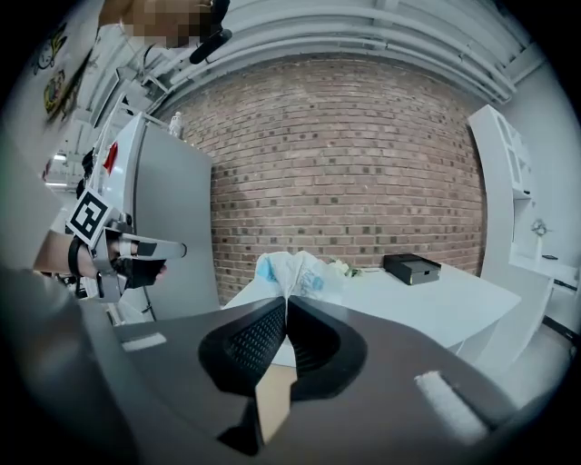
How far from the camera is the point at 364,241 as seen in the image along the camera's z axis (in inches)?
29.21

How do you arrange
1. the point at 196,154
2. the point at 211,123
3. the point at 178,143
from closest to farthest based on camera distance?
the point at 178,143 → the point at 196,154 → the point at 211,123

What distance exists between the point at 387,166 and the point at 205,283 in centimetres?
138.1

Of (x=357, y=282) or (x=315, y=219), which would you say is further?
(x=315, y=219)

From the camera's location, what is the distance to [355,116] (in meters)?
0.675

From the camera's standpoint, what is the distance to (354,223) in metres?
0.746

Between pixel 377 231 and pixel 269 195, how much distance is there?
0.688 m

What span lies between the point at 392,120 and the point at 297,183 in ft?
2.617

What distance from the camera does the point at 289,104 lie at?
746mm

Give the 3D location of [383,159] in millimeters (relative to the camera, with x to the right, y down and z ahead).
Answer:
(571, -432, 674)

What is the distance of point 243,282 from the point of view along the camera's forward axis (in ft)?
3.015

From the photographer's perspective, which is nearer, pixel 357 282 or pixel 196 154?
pixel 357 282

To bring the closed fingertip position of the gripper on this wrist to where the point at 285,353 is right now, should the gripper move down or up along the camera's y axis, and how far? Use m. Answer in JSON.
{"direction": "down", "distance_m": 0.232}

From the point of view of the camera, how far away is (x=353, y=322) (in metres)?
0.064

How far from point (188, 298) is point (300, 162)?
1.057 m

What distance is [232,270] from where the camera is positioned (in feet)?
3.045

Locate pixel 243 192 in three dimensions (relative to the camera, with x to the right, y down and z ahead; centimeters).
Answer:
(-30.0, -24.9, 86.0)

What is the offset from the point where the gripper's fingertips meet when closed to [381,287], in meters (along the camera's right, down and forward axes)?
(0.418, 0.199, 0.405)

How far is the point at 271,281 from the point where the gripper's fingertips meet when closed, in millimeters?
17

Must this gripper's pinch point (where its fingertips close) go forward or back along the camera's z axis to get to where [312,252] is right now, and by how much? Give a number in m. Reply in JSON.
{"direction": "forward", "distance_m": 0.700}

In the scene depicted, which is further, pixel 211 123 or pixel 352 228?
pixel 211 123

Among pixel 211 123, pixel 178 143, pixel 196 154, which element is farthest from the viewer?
pixel 211 123

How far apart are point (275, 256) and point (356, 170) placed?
810 millimetres

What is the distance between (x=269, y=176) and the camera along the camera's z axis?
818 millimetres

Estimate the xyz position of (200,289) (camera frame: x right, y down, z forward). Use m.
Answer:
(-0.575, 0.379, 0.752)

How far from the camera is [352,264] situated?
76.6cm

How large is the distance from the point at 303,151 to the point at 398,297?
888 mm
